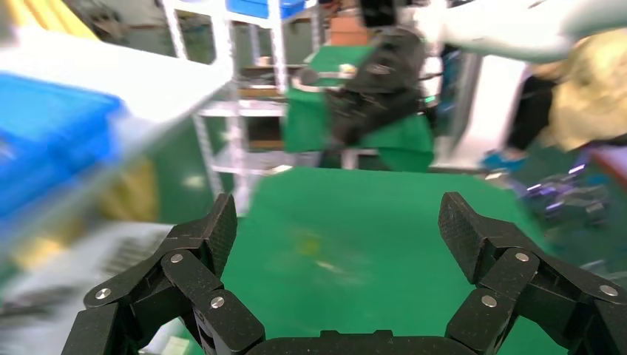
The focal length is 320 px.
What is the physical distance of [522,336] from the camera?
45.3 cm
